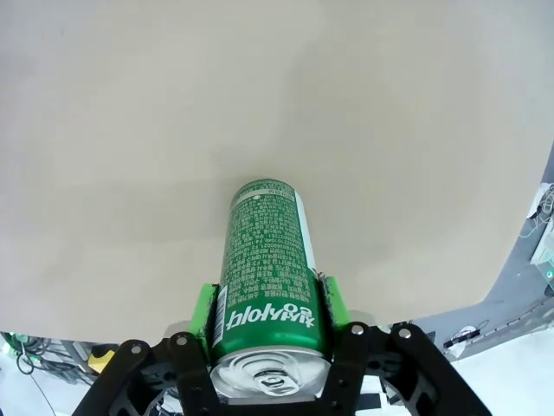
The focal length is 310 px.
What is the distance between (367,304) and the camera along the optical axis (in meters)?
0.306

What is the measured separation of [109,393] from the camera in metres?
0.082

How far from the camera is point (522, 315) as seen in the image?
2166 mm

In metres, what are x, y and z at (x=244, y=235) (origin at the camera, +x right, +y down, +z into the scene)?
(-0.017, 0.011, 0.168)

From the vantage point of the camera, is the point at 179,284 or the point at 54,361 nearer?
the point at 179,284

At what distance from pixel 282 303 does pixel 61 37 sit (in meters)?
0.201

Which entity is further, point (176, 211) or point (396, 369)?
point (176, 211)

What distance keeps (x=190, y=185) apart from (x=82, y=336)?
0.961 feet

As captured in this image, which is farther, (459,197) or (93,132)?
(459,197)

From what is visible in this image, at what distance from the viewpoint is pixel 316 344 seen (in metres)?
0.111

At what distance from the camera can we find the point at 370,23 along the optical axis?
152 mm

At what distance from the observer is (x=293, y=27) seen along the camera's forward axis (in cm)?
15.3

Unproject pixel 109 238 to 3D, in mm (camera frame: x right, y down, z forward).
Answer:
(-140, 21, 237)

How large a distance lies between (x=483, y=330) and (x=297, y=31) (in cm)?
292.6

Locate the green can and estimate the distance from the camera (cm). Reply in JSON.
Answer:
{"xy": [267, 265], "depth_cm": 14.4}

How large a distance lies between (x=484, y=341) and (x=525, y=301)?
53.0 cm

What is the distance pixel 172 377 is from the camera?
10.7cm

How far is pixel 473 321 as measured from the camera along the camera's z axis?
2043 mm
